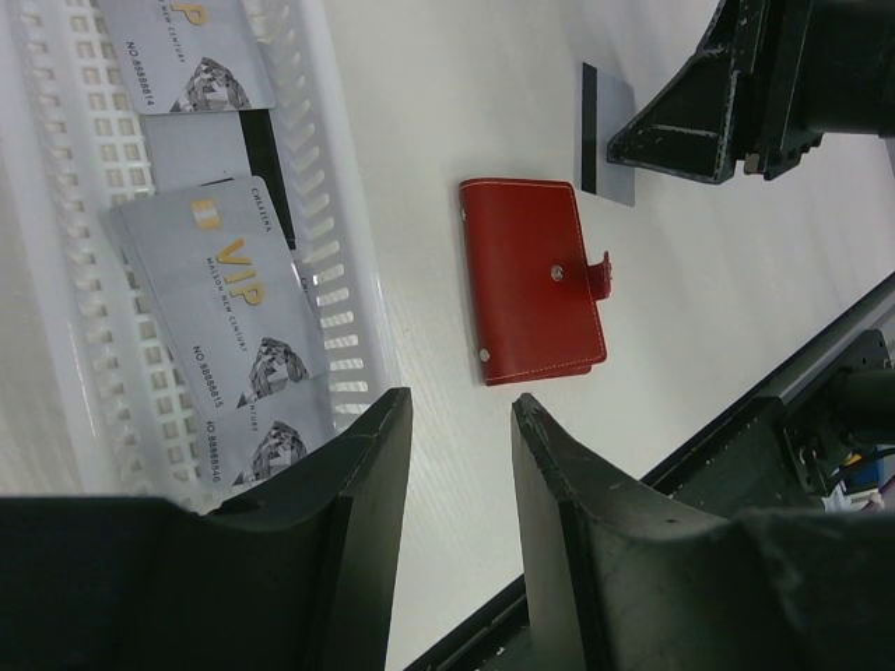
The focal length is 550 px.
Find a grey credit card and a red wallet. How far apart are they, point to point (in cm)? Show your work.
Grey credit card: at (188, 55), depth ≈ 21.2 cm
Red wallet: at (536, 290), depth ≈ 28.8 cm
Difference across the image ≈ 17.0 cm
Depth difference = 28.8 − 21.2 = 7.6 cm
Straight-line distance = √(difference across the image² + depth difference²) = √(17.0² + 7.6²) = 18.6 cm
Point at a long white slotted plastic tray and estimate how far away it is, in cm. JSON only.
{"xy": [76, 161], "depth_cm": 19.3}
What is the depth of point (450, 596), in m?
0.264
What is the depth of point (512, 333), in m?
0.277
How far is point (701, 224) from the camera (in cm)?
39.3
